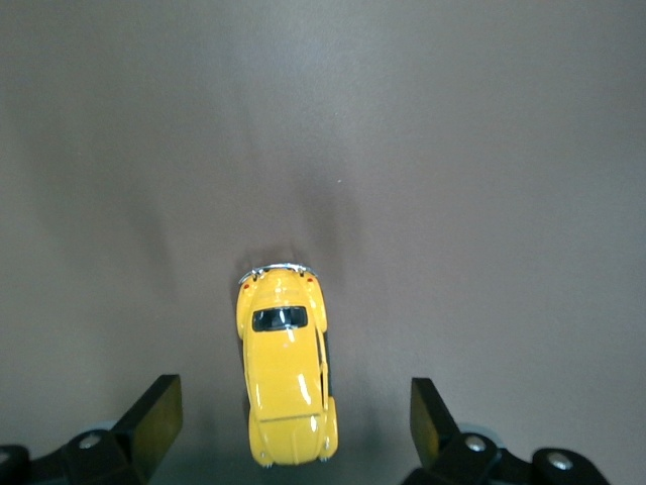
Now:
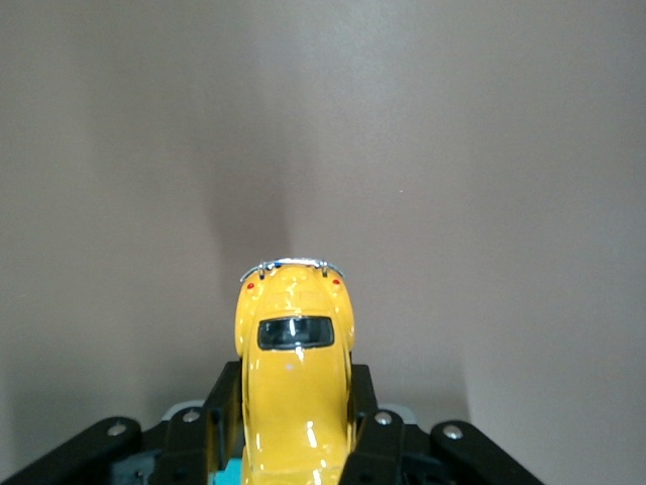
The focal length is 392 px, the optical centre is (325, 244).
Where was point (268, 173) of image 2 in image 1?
[164, 171]
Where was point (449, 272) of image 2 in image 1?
[408, 280]
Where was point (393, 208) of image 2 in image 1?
[329, 205]
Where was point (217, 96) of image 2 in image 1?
[86, 74]
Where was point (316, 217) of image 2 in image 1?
[231, 224]
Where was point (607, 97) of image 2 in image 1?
[584, 48]
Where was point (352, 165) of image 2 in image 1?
[273, 153]
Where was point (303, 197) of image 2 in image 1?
[212, 199]
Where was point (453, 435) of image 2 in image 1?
on the gripper
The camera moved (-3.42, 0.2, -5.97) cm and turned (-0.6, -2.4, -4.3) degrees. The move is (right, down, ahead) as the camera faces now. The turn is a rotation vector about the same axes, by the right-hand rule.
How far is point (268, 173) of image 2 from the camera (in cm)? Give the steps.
In image 1: (164, 171)
Lens distortion: small
Corrected for the turn = (164, 171) rotated by (0.6, 2.4, 4.3) degrees = (188, 157)
Parallax in x = 188 - 268 = -80 px
Pixels from centre = 188 - 325 = -137 px
Depth = (focal length * move right - pixels from centre * move ahead) / parallax = (392 * (-3.42) - (-137) * (-5.97)) / (-80) = (-1340.64 - 817.89) / (-80) = -2158.53 / (-80) = 27.0 cm
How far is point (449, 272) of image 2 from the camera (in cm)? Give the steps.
In image 1: (408, 280)
Lens distortion: small
Corrected for the turn = (408, 280) rotated by (0.6, 2.4, 4.3) degrees = (422, 283)
Parallax in x = 422 - 449 = -27 px
Pixels from centre = 422 - 325 = 97 px
Depth = (focal length * move right - pixels from centre * move ahead) / parallax = (392 * (-3.42) - 97 * (-5.97)) / (-27) = (-1340.64 - (-579.09)) / (-27) = -761.55 / (-27) = 28.2 cm
